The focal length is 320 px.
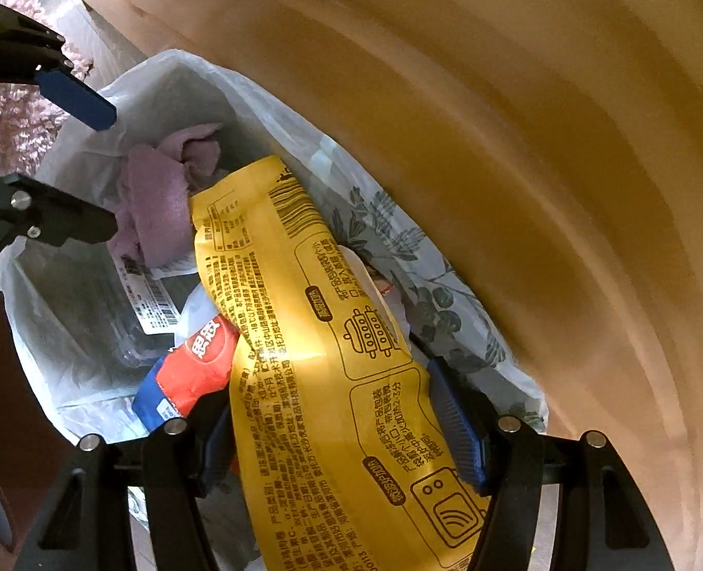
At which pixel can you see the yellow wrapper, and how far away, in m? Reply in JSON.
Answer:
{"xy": [324, 351], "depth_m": 0.101}

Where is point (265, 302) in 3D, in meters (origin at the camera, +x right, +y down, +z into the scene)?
(-0.030, 0.006, 0.108)

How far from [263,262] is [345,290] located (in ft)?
0.10

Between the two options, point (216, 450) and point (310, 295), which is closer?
point (216, 450)

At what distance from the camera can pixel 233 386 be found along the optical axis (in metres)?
0.10

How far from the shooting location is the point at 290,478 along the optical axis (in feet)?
0.27

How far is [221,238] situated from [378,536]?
0.391 feet

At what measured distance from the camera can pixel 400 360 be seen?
10.5 centimetres

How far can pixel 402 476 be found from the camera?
0.274 feet

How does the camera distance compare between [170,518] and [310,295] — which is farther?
[310,295]

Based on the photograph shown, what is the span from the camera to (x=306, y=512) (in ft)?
0.24

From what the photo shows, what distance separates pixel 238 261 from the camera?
115 mm

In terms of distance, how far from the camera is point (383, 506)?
3.01 inches

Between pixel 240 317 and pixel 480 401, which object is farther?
pixel 240 317

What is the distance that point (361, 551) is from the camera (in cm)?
6.4

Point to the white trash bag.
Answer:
[63,311]

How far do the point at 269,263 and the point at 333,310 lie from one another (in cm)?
3.0

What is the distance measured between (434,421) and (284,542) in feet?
0.20

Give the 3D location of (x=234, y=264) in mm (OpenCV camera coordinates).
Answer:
(-44, -8, 114)
